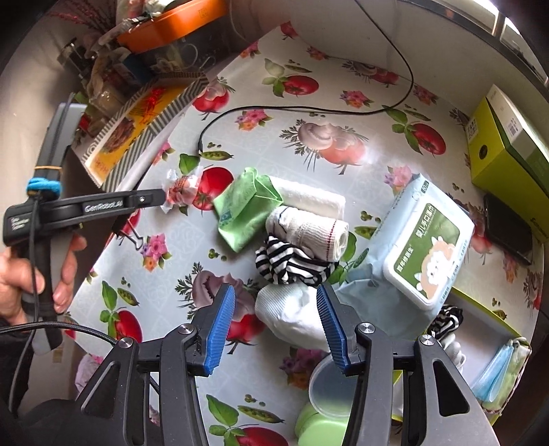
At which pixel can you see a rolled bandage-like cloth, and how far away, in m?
(309, 233), 0.187 m

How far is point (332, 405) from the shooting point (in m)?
0.13

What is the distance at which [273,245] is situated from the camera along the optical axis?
19.4cm

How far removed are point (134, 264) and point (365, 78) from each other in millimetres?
537

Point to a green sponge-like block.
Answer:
[319,429]

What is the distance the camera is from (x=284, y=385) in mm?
191

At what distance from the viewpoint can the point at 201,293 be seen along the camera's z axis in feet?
0.78

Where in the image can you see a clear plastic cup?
(329, 388)

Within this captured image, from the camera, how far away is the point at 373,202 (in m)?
0.24

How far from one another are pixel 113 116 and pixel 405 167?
704 mm

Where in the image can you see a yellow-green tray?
(480, 302)

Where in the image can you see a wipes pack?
[425,247]

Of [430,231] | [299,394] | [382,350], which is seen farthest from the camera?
[299,394]

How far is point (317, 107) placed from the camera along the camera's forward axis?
11.68 inches

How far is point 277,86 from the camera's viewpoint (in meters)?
0.32

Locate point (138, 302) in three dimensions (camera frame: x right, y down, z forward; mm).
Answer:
(-196, 100, 248)

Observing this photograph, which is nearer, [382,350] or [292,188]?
[382,350]

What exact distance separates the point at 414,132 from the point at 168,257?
0.42 m

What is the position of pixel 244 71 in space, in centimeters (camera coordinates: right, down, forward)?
(-5.6, -30.3, 30.9)

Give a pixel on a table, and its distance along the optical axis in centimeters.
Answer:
[343,86], 30.9 centimeters

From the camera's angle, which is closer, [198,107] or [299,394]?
[299,394]

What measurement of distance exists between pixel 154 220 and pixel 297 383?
0.29m

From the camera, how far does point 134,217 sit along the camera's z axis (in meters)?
0.29
